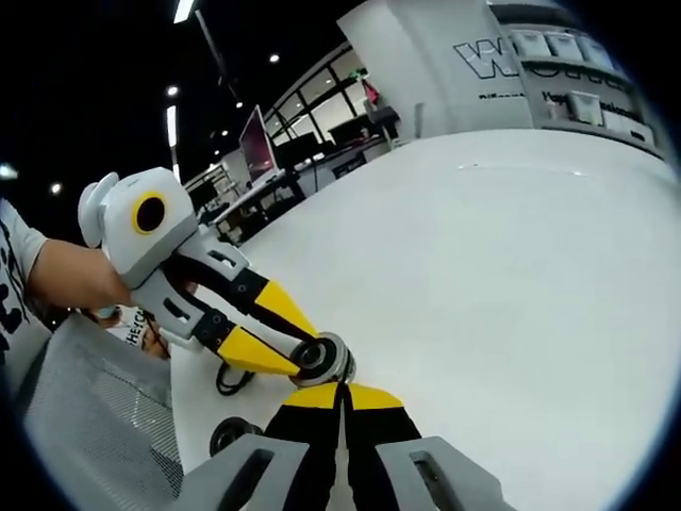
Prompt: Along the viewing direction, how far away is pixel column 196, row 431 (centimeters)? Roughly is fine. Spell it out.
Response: thirteen centimetres

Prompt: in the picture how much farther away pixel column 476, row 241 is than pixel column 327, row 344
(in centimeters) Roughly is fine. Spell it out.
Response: five centimetres

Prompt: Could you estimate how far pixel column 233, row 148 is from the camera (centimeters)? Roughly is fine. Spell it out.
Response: four hundred eleven centimetres

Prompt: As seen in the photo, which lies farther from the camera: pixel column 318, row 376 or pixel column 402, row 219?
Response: pixel column 402, row 219

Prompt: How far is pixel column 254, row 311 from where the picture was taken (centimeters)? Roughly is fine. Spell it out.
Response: fourteen centimetres

